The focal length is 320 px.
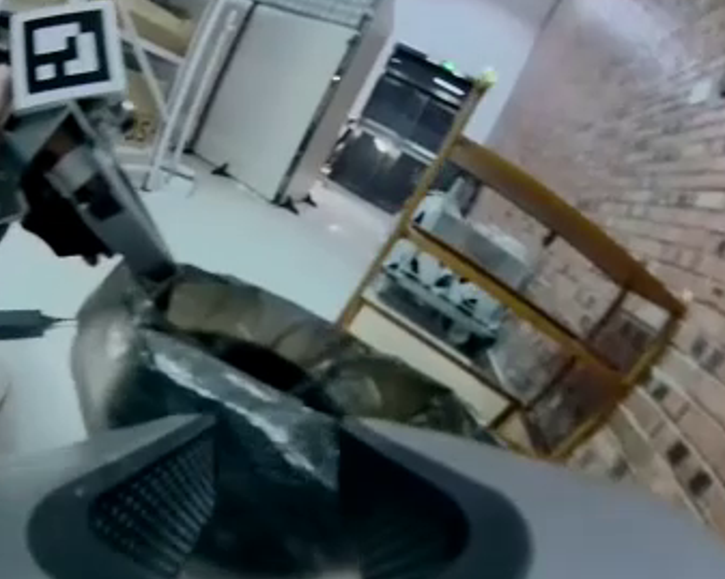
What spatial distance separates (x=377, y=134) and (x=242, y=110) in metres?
3.461

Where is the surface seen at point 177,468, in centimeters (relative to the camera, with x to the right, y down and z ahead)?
(-5.4, 5.7, 8.3)

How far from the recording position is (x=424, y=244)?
0.667 meters

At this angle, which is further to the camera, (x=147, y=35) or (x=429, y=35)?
(x=429, y=35)

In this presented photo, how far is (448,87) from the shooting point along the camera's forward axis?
469.1 cm

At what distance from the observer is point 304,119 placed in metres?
1.978

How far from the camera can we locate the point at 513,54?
13.887 feet

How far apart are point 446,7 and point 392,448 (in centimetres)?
613.9

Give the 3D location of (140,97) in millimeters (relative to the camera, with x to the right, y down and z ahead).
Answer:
(-820, -748, 924)

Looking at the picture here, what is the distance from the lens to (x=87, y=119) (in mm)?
127

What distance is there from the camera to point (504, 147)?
3465 mm

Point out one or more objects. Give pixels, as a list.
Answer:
- bag [242,418]

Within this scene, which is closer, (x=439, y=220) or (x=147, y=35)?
(x=147, y=35)

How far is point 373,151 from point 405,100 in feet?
3.275

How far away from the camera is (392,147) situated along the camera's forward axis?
5.049 metres

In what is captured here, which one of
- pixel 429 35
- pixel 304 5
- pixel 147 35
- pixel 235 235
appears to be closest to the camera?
pixel 147 35

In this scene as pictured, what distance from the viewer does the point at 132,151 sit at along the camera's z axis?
1031 millimetres

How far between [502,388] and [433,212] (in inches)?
32.12
